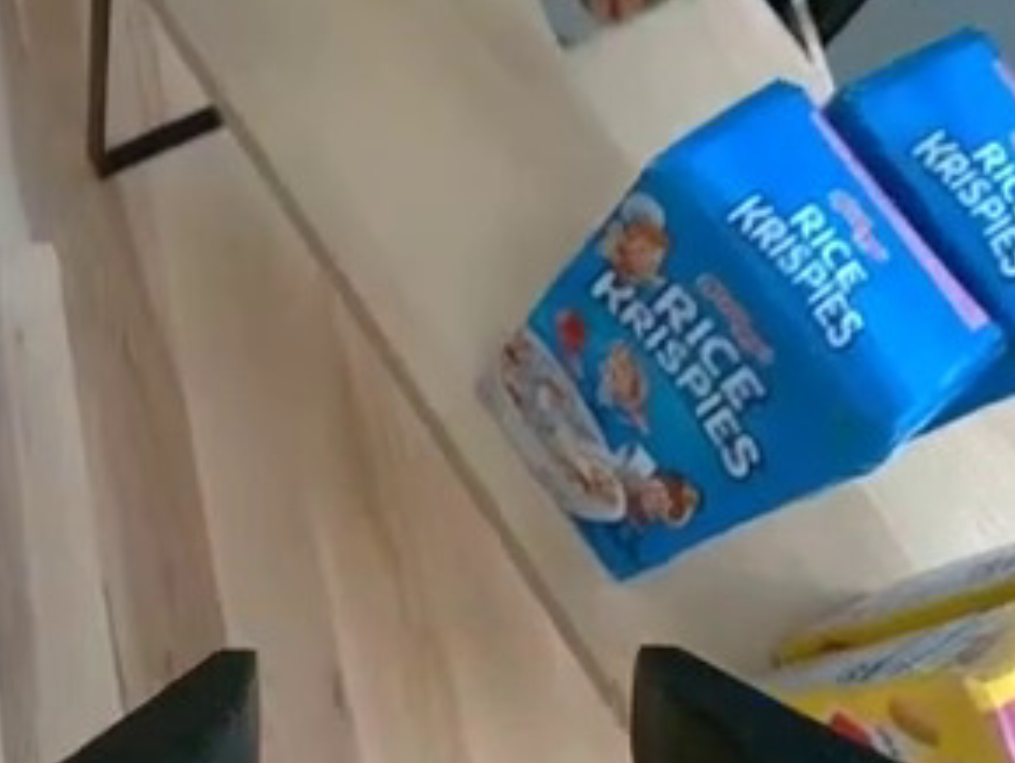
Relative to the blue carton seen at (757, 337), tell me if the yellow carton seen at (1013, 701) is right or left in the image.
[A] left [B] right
[B]
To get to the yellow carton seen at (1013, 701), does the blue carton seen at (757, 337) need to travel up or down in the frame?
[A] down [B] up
[A]
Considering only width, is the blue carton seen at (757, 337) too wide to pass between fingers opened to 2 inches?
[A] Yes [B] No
[A]
